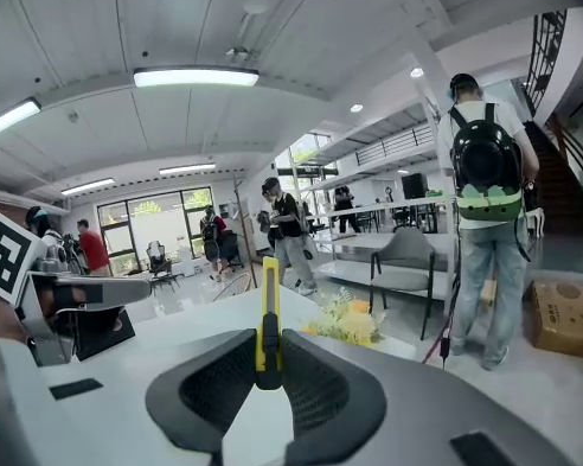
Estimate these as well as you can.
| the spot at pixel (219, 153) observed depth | 349 cm |
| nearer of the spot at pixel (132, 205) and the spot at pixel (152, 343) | the spot at pixel (152, 343) |
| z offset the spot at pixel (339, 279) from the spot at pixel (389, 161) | 107 cm |
